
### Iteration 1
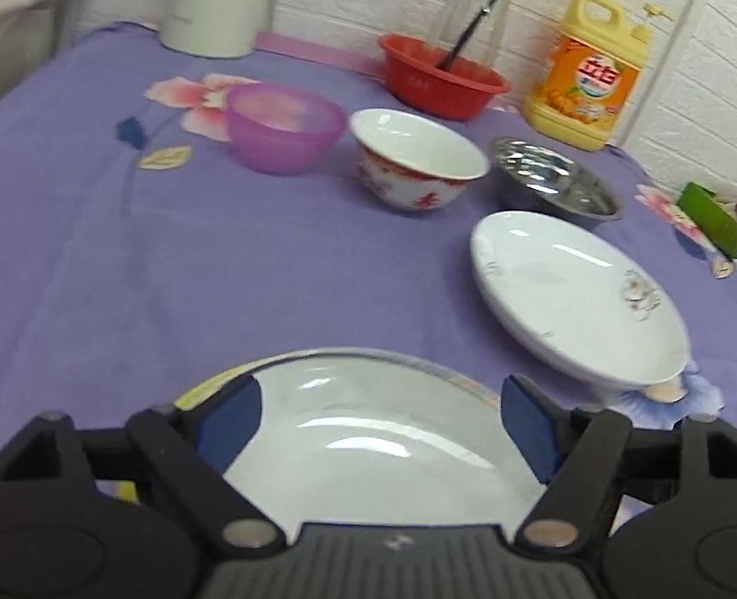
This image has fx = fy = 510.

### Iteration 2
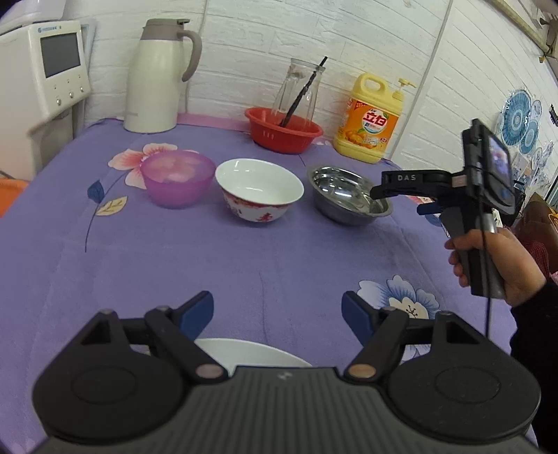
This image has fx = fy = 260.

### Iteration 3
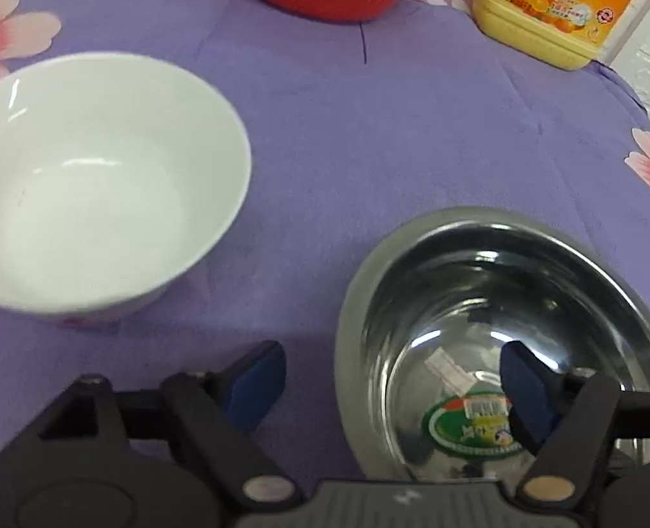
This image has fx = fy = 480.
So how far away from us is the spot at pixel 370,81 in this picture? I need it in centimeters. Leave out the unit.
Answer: 29.8
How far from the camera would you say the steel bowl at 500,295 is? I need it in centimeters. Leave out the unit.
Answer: 18.1
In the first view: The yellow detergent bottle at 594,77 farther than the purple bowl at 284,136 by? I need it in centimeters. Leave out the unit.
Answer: 29.9
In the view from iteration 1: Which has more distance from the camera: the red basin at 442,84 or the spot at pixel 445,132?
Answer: red basin at 442,84
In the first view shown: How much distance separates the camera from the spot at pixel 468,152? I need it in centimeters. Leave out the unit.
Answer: 41.4
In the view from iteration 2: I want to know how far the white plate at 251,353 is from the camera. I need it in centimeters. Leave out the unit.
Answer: 15.7
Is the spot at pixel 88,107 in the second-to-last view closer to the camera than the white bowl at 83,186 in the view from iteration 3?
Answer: No
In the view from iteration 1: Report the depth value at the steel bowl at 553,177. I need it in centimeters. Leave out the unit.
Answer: 49.1
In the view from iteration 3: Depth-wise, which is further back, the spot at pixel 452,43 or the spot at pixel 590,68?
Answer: spot at pixel 590,68
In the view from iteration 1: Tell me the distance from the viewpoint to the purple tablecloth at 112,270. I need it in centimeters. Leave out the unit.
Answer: 25.9
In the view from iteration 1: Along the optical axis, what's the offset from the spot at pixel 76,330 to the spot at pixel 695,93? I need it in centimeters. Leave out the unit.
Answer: 57.3
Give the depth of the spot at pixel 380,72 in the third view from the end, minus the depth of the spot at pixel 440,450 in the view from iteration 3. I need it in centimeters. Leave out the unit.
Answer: 53.2
